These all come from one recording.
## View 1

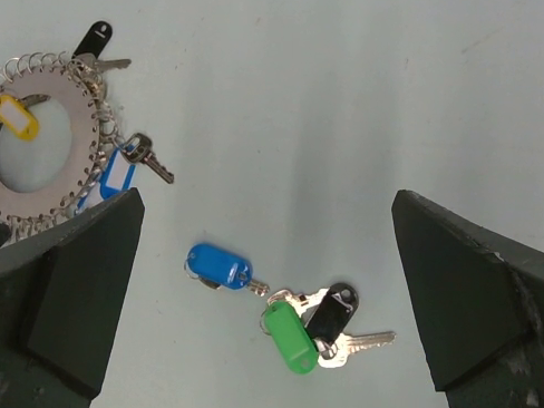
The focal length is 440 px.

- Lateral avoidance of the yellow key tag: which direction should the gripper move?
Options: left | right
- right
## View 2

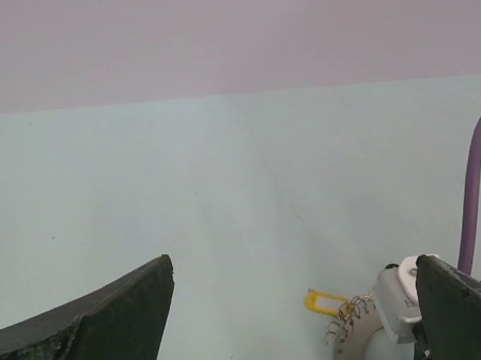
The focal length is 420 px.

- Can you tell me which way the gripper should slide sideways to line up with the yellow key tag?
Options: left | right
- right
